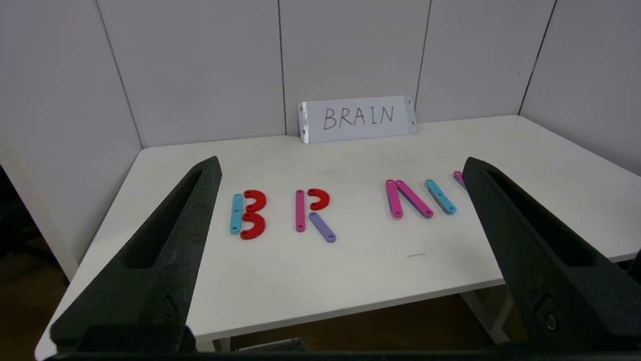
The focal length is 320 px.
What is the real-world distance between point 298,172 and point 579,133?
2.668 ft

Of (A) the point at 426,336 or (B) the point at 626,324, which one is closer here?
(B) the point at 626,324

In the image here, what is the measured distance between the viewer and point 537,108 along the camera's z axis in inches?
40.39

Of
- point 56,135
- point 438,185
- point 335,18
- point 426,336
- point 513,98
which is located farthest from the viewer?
point 426,336

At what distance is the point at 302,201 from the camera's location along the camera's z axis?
0.667 metres

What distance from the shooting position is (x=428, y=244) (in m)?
0.568

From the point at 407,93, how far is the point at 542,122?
45.5 centimetres

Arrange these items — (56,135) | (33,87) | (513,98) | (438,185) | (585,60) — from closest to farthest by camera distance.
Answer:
(33,87) → (56,135) → (438,185) → (585,60) → (513,98)

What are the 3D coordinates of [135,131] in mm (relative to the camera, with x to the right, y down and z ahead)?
(-479, -122, 846)

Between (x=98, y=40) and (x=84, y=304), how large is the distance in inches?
31.94

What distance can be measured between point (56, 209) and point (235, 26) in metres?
0.540

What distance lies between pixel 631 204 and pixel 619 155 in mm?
235

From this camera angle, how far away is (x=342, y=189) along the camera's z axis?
71.2cm

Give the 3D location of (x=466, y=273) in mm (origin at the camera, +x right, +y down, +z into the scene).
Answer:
(240, 152, 517)

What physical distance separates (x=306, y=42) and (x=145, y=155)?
0.517m

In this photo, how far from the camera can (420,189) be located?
0.709m

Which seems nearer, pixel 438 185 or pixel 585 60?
pixel 438 185

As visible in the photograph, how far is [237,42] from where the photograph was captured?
2.618 feet

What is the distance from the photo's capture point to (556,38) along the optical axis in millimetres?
933

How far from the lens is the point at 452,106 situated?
102.6 centimetres

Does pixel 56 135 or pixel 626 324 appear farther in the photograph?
pixel 56 135

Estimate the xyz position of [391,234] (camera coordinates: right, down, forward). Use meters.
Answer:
(0.137, 0.103, 0.591)

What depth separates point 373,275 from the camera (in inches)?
20.23
